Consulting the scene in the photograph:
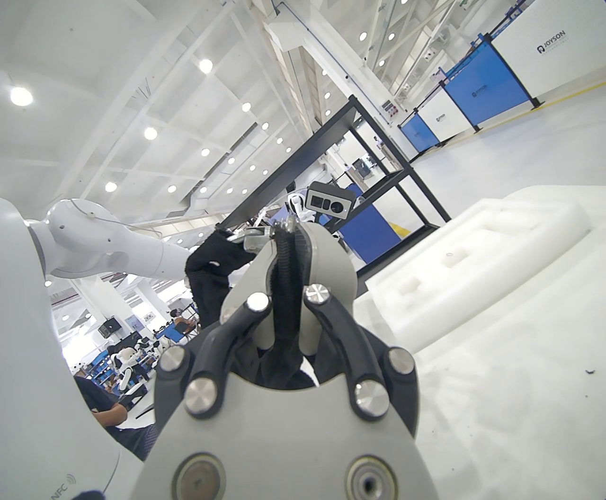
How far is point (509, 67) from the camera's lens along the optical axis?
2321 mm

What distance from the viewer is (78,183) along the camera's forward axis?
3969 mm

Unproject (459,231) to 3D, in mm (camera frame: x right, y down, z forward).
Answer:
(323, -20, 410)

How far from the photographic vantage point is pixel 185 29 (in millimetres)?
3039

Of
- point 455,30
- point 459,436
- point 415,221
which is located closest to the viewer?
point 459,436

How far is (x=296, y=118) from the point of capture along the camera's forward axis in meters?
6.404

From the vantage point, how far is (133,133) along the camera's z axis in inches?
156.48

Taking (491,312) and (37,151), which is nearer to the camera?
(491,312)

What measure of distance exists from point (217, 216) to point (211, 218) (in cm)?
17.5

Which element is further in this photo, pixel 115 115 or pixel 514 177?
pixel 115 115

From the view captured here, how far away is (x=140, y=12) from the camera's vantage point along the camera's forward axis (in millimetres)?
2489

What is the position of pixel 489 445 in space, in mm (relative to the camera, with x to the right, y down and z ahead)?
(175, 177, 170)

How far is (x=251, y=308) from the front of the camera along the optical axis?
0.271 ft

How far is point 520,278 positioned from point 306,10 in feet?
17.065

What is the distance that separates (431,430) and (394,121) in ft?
17.731

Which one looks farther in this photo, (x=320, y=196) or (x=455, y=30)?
(x=455, y=30)

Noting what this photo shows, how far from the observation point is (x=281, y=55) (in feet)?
13.508

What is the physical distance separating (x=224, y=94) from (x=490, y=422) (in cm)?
568.1

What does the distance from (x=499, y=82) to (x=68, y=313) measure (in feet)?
30.520

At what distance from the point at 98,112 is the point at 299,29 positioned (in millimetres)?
3499

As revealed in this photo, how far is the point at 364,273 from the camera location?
1233 mm

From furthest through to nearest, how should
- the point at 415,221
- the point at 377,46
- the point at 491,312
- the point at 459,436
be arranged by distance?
the point at 377,46
the point at 415,221
the point at 491,312
the point at 459,436

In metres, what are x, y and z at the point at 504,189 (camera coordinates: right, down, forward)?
(1.676, -0.404, 1.613)
